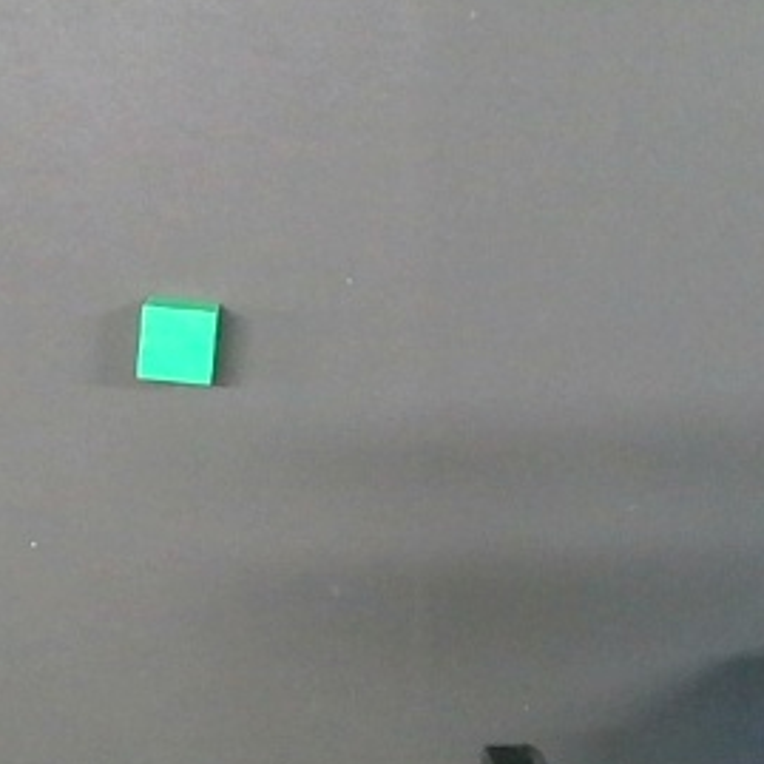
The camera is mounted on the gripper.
lens-to-green cube distance ... 54.2 cm.
the green cube real width ... 3.8 cm.
